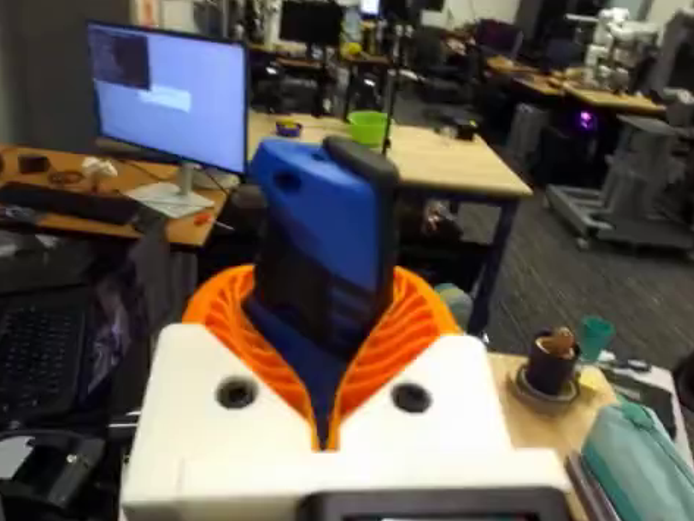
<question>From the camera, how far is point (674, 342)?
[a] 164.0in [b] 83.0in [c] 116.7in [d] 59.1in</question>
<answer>c</answer>
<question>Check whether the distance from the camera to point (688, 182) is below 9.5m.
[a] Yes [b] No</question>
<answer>a</answer>
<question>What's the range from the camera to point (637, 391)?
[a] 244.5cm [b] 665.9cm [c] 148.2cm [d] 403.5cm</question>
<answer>c</answer>
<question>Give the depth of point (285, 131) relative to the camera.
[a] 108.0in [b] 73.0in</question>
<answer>a</answer>
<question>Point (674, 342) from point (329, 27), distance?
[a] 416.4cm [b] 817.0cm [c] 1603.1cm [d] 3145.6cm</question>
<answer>a</answer>
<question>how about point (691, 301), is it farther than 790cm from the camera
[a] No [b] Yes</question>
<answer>a</answer>
